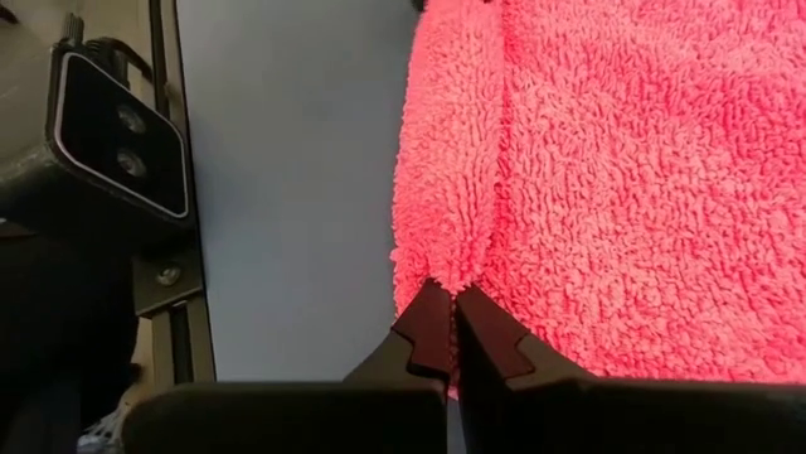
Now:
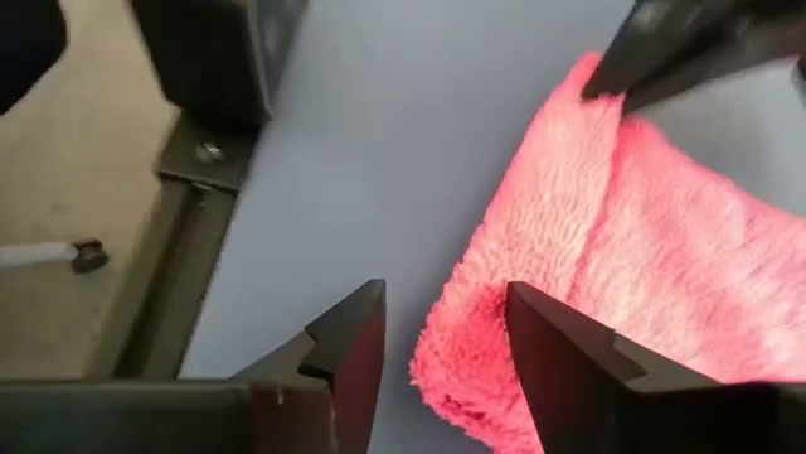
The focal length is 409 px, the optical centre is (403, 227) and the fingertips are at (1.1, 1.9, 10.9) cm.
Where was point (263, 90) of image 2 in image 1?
[159, 203]
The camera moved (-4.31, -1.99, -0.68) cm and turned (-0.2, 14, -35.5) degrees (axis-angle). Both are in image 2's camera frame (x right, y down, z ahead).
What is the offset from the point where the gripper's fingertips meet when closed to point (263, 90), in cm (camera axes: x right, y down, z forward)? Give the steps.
Same point in image 1: (159, 203)
Lens distortion: small
Without the rotation = (159, 203) rotated by (0.2, -14, 35.5) degrees = (81, 0)
Parallax in x = 81 - 263 = -182 px
Pixels from centre = 81 - 403 = -322 px
Depth = (focal length · move right - pixels from centre · move ahead) / parallax = (409 · (-4.31) - (-322) · (-0.68)) / (-182) = (-1762.79 - 218.96) / (-182) = -1981.75 / (-182) = 10.9 cm
Right of the camera = (x - centre x) · depth / focal length = (263 - 403) · 10.9 / 409 = -3.7 cm
Down from the camera = (y - centre y) · depth / focal length = (90 - 227) · 10.9 / 409 = -3.7 cm
From the fingertips = (right, down, depth) - fingertips = (-3.7, -3.7, 10.9) - (1.1, 1.9, 10.9) = (-4.8, -5.6, 0.0) cm
Between the fingers? no
